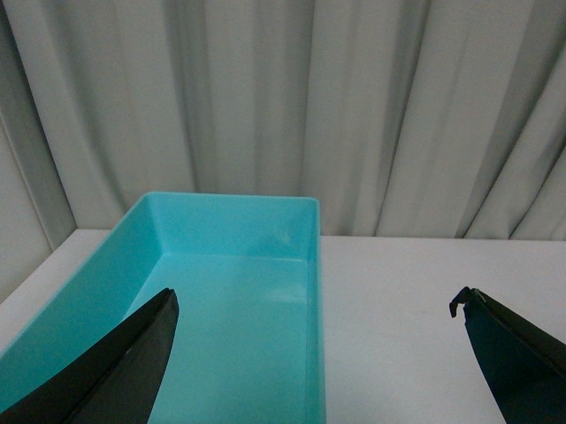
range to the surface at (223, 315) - 43 centimeters
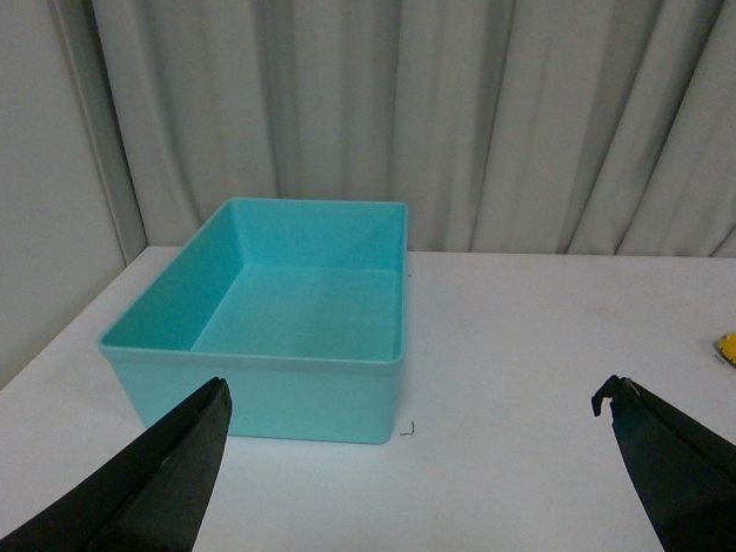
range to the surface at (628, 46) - 54 centimeters
